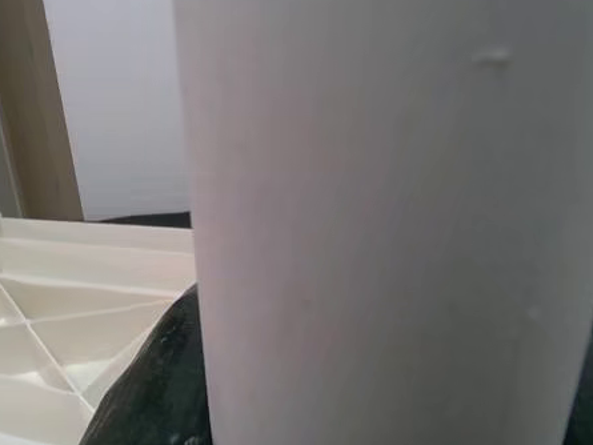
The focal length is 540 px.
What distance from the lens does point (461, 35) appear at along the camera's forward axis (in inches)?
1.83

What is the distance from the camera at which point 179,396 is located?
61mm

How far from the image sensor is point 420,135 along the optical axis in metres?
0.05

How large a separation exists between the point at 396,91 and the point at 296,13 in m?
0.01

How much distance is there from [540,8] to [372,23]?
14mm

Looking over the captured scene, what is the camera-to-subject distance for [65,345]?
297 mm

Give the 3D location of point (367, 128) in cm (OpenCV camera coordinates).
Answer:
(0.7, -0.9, 5.0)

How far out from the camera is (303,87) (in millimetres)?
50

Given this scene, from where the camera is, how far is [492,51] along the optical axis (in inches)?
1.84

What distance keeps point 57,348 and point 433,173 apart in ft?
0.96

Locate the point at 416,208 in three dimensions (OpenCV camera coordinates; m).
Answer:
(0.012, -0.001, 0.052)

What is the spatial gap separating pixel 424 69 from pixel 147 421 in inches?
1.82

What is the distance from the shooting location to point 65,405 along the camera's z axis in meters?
0.22

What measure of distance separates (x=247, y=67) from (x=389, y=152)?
0.02 metres

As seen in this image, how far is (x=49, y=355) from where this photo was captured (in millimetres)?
275

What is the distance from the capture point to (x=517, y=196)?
0.168 feet

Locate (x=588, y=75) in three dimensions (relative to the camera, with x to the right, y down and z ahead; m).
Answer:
(0.026, -0.013, 0.048)

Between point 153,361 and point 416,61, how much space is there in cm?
4.6
